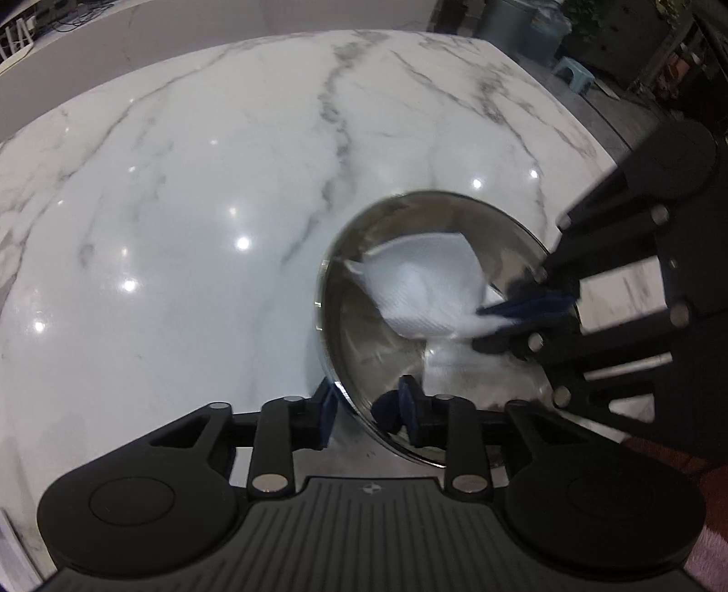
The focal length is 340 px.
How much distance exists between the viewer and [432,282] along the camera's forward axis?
0.167 metres

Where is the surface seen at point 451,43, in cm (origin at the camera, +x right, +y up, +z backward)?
(13.8, 41.0, -42.8)

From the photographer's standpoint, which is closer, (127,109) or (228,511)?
(228,511)

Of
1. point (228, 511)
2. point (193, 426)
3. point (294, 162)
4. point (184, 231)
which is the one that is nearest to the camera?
point (228, 511)

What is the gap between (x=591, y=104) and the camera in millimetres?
1495

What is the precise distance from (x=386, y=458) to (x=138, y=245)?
20.9 centimetres

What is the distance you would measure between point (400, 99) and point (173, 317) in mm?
297

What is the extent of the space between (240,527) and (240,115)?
30.9 centimetres

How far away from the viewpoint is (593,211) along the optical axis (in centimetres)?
11.6

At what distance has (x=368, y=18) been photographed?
1.084m

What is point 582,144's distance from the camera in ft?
1.224

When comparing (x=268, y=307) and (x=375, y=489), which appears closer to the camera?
(x=375, y=489)

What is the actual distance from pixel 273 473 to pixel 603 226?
14.5cm

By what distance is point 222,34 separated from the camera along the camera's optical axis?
90.4 centimetres

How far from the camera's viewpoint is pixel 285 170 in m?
0.242

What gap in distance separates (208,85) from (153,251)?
206 millimetres

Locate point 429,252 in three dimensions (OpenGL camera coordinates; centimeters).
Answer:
(3.3, 2.2, -16.9)

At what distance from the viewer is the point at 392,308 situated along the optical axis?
0.522 feet

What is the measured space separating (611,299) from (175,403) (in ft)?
1.156

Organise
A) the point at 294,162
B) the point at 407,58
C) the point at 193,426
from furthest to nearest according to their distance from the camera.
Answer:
the point at 407,58, the point at 294,162, the point at 193,426

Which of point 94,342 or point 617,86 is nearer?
point 94,342

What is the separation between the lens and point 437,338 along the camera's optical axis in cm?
16.5

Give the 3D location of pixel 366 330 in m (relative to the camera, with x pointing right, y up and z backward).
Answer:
(0.001, -0.017, -0.164)
